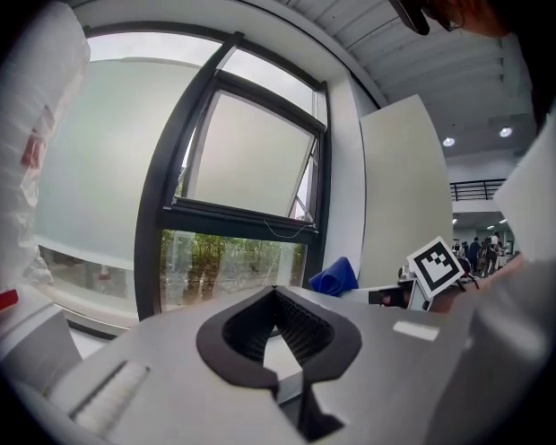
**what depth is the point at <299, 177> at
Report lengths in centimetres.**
It's about 103.5 cm away.

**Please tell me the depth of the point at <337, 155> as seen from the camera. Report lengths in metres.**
Maybe 0.860 m.

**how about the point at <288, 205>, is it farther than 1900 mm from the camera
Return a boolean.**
false

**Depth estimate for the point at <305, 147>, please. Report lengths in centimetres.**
That's 100.8 cm.

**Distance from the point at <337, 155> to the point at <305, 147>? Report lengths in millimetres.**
My estimate is 283 mm.

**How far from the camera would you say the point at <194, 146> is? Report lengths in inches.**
Close to 26.2 in.

